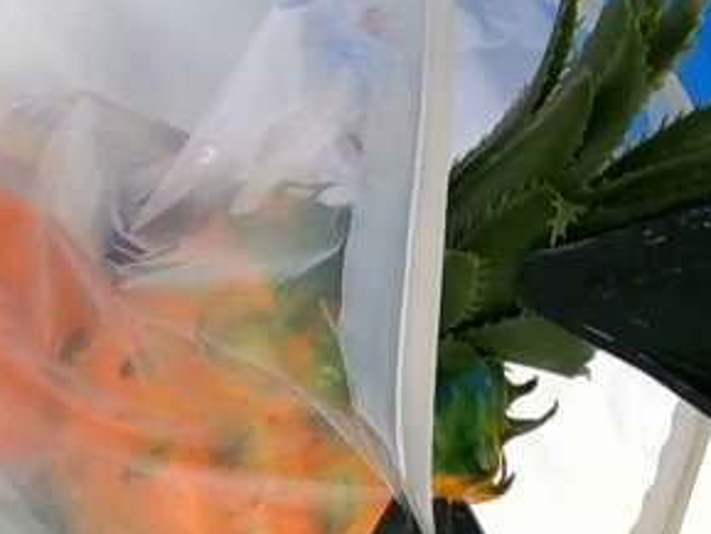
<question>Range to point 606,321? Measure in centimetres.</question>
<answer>17.5</answer>
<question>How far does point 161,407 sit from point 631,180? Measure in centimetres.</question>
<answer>19.7</answer>
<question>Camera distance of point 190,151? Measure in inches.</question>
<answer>14.4</answer>
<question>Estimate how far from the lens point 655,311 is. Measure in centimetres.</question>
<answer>16.8</answer>
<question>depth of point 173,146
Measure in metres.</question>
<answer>0.366</answer>
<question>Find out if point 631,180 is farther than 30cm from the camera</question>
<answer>No</answer>
